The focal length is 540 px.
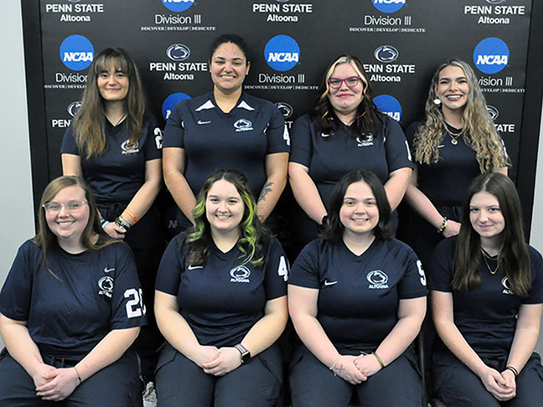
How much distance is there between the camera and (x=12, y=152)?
125 inches

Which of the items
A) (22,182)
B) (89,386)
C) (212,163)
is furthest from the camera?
(22,182)

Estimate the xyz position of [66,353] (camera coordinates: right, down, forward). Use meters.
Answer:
(-0.76, 0.56, 2.02)

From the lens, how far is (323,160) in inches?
103

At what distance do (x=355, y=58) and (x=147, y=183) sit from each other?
123cm

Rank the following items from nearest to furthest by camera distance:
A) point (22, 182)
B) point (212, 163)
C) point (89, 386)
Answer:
point (89, 386)
point (212, 163)
point (22, 182)

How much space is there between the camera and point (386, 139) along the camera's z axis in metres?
2.67

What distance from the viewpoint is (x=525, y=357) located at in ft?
6.72

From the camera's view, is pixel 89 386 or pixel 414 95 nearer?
pixel 89 386

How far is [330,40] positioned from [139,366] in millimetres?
1983

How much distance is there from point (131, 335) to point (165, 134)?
3.59ft

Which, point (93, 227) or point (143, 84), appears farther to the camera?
point (143, 84)

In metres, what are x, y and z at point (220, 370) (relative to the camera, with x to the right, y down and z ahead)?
(-0.19, 0.61, 1.98)

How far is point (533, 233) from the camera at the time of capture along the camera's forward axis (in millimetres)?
3224

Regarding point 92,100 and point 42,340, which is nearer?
point 42,340

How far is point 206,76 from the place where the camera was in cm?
309

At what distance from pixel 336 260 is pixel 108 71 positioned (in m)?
1.53

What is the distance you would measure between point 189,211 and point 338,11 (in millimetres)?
1398

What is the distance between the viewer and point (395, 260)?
82.2 inches

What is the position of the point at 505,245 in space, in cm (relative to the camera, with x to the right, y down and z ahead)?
(90, 16, 210)

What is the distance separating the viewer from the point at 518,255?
2.09 m

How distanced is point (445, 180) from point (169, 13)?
5.74 ft

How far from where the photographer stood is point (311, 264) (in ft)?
6.87
